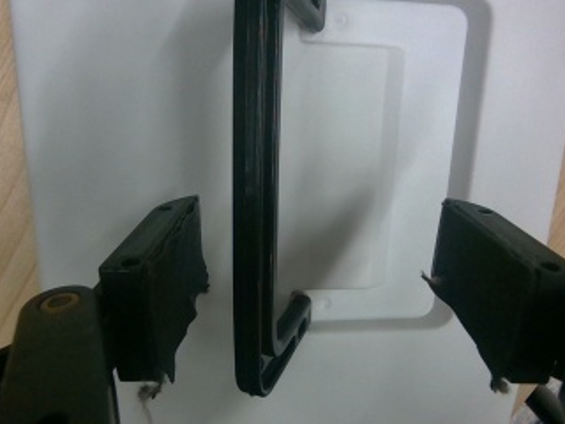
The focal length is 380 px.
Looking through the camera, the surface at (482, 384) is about 0.153 meters away.
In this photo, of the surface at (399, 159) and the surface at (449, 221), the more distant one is the surface at (399, 159).
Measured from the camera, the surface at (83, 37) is 0.116 meters away.
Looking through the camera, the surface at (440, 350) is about 0.148 meters away.
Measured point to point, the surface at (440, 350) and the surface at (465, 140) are 0.080 meters apart.
